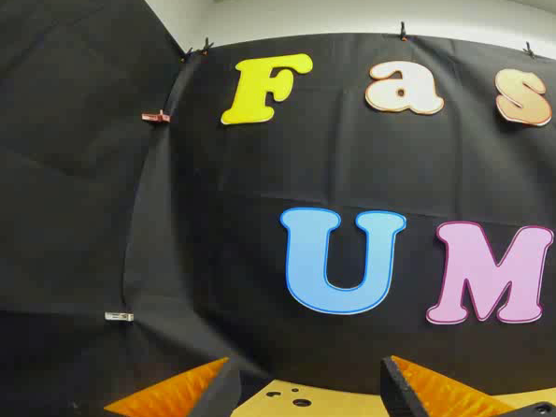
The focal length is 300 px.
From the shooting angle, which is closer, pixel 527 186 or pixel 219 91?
pixel 527 186

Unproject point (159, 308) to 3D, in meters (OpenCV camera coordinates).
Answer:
(-0.414, 0.374, 0.912)

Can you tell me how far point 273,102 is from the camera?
977 mm

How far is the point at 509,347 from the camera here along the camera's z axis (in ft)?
1.89

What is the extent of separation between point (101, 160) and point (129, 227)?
28.7 centimetres

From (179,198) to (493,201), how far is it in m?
1.00

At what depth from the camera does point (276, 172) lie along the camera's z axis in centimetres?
91.0

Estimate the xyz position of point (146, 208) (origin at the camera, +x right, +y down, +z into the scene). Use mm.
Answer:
(-476, -7, 1005)

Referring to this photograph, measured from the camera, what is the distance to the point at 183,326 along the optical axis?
900 mm

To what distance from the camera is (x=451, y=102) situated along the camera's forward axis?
0.77m

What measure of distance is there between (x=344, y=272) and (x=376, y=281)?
0.306 ft

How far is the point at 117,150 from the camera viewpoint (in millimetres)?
933

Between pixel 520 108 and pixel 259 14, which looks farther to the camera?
pixel 259 14

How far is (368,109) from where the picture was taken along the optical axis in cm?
85.3

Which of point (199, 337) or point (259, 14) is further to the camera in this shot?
point (259, 14)

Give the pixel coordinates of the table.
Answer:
[333, 413]

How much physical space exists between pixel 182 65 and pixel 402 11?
1028 millimetres

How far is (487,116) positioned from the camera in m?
0.72
